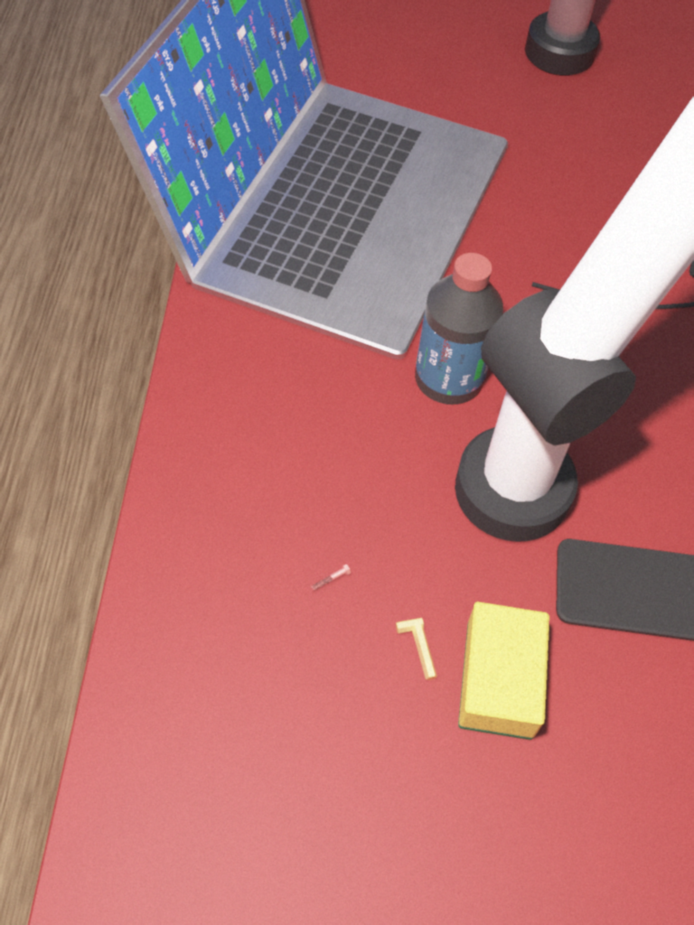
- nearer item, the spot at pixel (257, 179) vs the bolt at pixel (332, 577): The bolt at pixel (332, 577).
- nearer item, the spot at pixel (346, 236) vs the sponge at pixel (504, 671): The sponge at pixel (504, 671).
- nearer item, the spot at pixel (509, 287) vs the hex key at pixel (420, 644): The hex key at pixel (420, 644).
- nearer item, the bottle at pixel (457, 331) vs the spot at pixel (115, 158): The bottle at pixel (457, 331).
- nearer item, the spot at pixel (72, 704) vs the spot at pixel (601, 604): The spot at pixel (601, 604).
